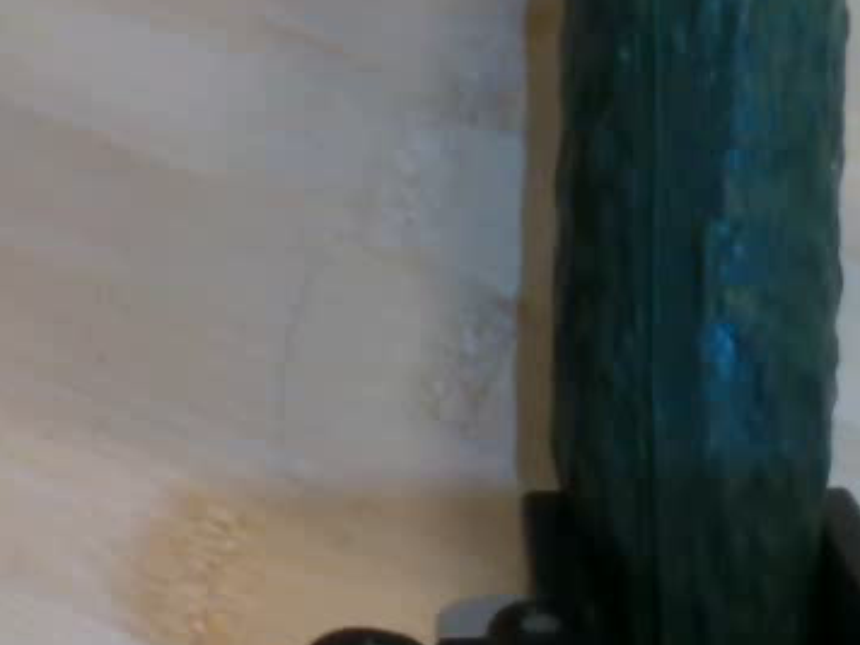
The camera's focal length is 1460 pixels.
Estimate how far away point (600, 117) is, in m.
0.17
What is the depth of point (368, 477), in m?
0.23
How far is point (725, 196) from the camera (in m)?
0.16
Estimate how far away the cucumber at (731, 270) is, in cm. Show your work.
Actual size ~ 3.2 cm
Opposite edges: (556, 266), (838, 274)
Apparent size = sqrt((838 - 556)**2 + (274 - 266)**2) = 282 px
Distance from the camera = focal length * actual size / apparent size = 1460 * 3.2 / 282 = 16.6 cm
